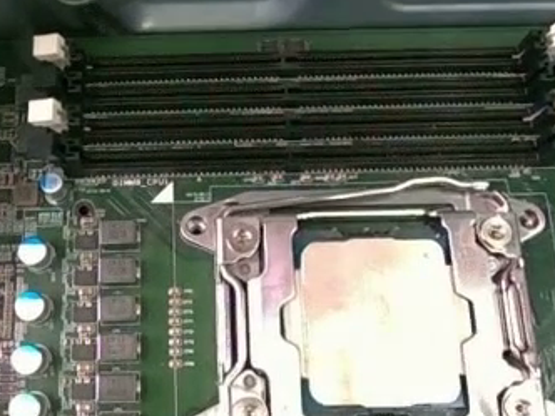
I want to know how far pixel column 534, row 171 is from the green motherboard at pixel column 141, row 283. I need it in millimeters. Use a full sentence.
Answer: distance from pixel column 534, row 171 to the green motherboard at pixel column 141, row 283 is roughly 118 mm
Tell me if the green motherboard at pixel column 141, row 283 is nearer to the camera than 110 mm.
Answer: No.
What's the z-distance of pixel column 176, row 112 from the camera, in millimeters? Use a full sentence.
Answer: Measured from the camera, pixel column 176, row 112 is 196 mm away.
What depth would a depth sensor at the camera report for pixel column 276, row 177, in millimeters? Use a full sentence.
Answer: From where the picture was taken, pixel column 276, row 177 is about 193 mm away.
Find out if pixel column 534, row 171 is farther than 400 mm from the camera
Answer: No.
